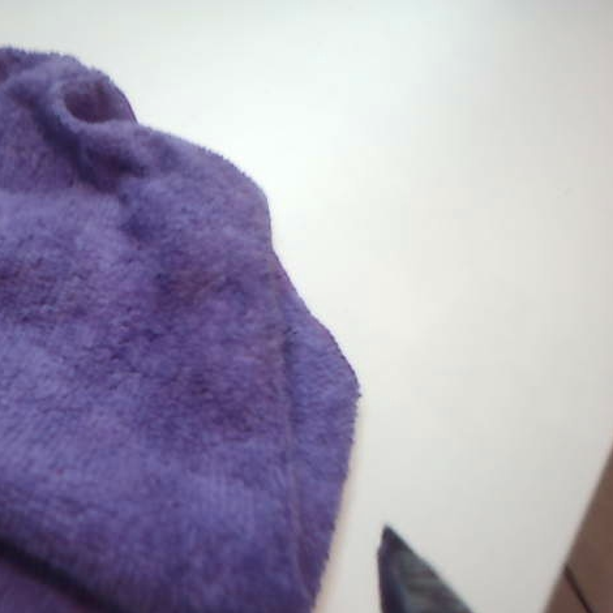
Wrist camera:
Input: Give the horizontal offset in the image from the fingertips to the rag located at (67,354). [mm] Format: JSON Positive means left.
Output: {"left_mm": 36}
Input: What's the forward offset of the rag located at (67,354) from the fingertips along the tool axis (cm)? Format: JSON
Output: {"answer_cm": 6.8}
